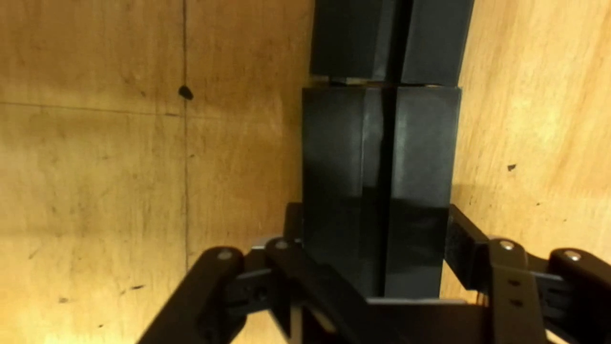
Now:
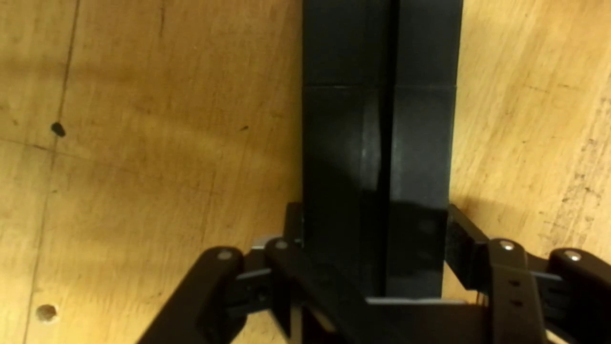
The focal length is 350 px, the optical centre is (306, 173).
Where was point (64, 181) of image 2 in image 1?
[199, 144]
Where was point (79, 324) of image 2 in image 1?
hidden
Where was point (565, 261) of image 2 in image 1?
on the gripper
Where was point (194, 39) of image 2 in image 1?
out of view
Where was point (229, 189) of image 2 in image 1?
hidden
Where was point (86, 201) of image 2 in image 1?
[223, 160]
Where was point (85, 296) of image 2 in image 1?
hidden
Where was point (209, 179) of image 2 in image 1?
hidden
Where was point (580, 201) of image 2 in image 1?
out of view
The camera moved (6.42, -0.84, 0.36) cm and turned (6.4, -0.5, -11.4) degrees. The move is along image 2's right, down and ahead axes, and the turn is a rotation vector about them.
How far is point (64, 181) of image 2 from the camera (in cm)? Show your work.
Match in image 1: (199, 144)
Lens distortion: small
Corrected for the turn = (199, 144) rotated by (-6.4, 0.5, 11.4) degrees = (207, 163)
Shift in x = 207 − 64 = 143 px
Pixels from centre = 207 − 306 = -99 px
Depth = (focal length × move right − pixels from centre × move ahead) ÷ shift = (350 × 6.42 − (-99) × 0.36) ÷ 143 = (2247 − (-35.64)) ÷ 143 = 2282.64 ÷ 143 = 16.0 cm
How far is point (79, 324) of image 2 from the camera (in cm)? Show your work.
Match in image 1: hidden, so can't triangulate
Depth by eye ≈ 17.3 cm
